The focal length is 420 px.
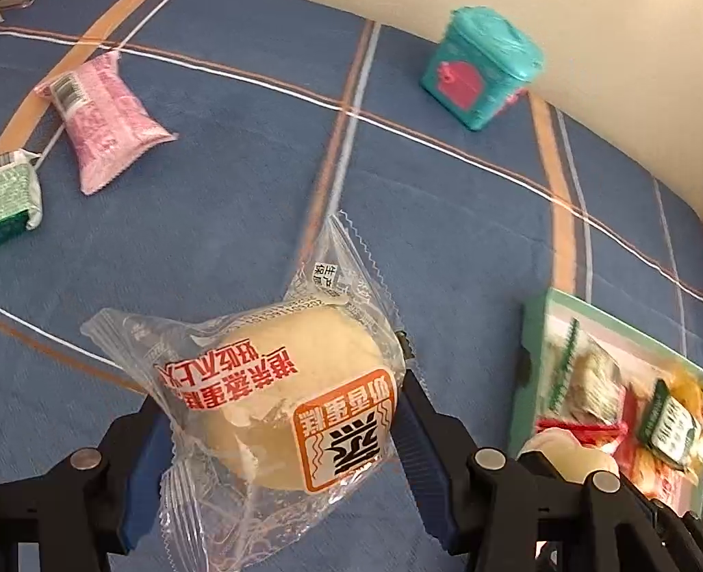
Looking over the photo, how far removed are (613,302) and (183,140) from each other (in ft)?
1.236

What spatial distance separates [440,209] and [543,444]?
0.182 metres

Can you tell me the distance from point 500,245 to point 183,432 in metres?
0.269

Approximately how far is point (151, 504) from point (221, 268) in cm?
16.8

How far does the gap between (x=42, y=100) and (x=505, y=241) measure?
1.184 ft

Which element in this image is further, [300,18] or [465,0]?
[465,0]

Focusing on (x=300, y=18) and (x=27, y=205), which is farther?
(x=300, y=18)

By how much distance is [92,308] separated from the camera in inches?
7.69

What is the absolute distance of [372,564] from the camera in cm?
19.8

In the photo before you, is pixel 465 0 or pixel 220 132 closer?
pixel 220 132

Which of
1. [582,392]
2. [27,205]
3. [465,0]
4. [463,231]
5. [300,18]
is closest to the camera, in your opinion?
[27,205]

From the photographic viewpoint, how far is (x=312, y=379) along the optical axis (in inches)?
3.80

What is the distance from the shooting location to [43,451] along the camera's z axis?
0.160 metres

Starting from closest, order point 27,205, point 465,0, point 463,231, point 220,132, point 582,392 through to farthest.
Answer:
point 27,205, point 582,392, point 220,132, point 463,231, point 465,0

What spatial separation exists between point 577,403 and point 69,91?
37.9 cm

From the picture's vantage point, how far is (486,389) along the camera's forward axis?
10.20 inches

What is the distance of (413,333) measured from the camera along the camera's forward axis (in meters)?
0.254

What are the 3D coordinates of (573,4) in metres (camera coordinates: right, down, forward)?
(0.257, -0.294, 0.335)

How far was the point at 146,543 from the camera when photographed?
0.164 meters

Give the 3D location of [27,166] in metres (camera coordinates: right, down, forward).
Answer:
(-0.186, -0.070, 0.185)

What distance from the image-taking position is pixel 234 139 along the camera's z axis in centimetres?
25.9

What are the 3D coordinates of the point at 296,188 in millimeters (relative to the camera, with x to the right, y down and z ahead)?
(-34, -62, 261)

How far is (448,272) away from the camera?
0.278 metres
